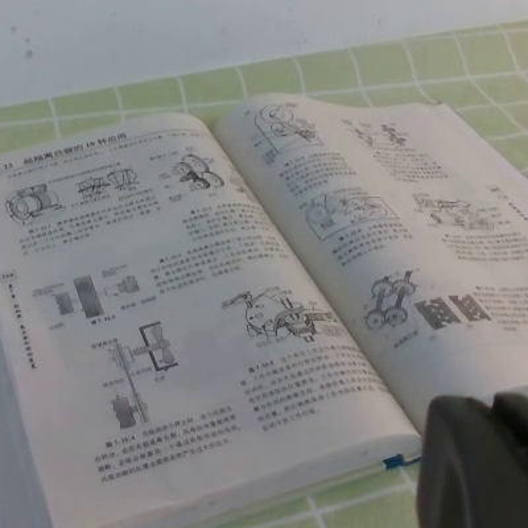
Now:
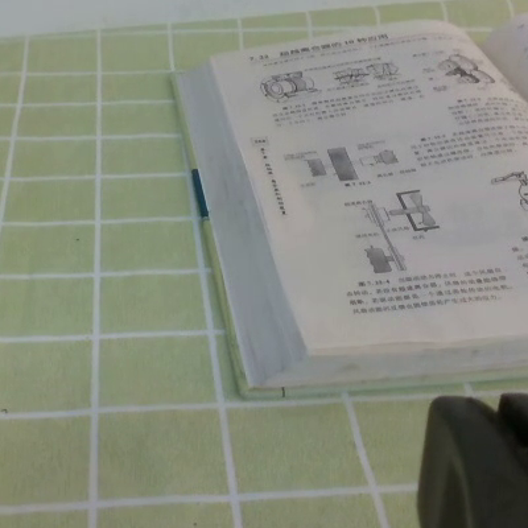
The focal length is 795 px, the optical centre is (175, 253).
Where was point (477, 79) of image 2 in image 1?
[208, 184]
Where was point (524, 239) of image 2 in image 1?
[251, 370]
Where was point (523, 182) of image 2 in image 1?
[249, 304]
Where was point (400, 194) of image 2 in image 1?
[142, 329]
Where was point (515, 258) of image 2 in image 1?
[243, 392]
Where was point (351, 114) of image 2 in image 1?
[95, 233]
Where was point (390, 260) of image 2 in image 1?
[134, 411]
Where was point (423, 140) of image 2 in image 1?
[161, 262]
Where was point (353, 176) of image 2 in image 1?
[98, 310]
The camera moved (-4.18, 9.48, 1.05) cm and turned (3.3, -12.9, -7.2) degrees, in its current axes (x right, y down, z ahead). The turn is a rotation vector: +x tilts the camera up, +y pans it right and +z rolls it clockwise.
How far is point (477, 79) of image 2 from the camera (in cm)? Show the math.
Match in image 1: (208, 184)
Lens distortion: small
Corrected for the turn = (208, 184) rotated by (-3.3, 12.9, 7.2) degrees = (397, 245)
Shift in y = 245 - 79 = 166 px
Pixels from centre = 245 - 253 = -8 px
Depth = (focal length × move down - pixels from centre × move ahead) / shift = (795 × 9.48 - (-8) × 1.05) / 166 = (7536.6 - (-8.4)) / 166 = 7545 / 166 = 45.5 cm
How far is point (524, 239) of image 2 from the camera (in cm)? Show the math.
Match in image 1: (251, 370)
Lens distortion: small
Corrected for the turn = (251, 370) rotated by (-3.3, 12.9, 7.2) degrees = (421, 445)
Shift in y = 445 - 239 = 206 px
Pixels from centre = 445 - 253 = 192 px
Depth = (focal length × move down - pixels from centre × move ahead) / shift = (795 × 9.48 - 192 × 1.05) / 206 = (7536.6 - 201.6) / 206 = 7335 / 206 = 35.6 cm
